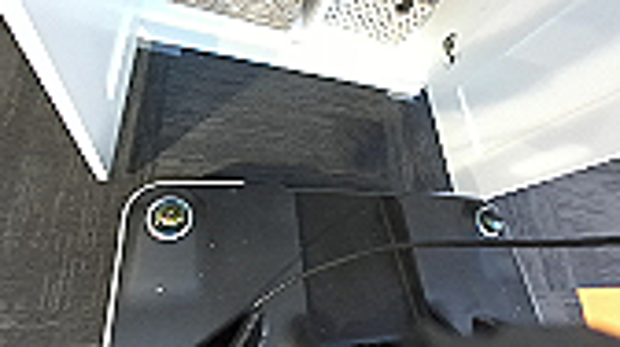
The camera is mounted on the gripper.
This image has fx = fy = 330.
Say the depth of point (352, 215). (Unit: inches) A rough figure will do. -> 22 inches
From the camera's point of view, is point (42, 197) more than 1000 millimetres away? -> nope
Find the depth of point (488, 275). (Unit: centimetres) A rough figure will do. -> 56 centimetres
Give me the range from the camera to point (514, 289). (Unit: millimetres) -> 570 millimetres
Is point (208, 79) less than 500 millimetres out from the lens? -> nope
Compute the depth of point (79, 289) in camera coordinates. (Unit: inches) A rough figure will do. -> 23 inches
